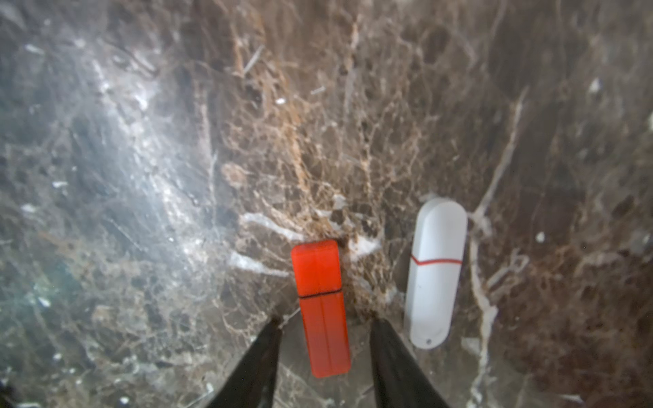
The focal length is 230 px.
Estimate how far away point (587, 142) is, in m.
0.087
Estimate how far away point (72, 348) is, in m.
0.091
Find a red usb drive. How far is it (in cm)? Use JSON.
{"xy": [316, 262], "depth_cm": 8.3}
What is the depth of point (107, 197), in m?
0.078
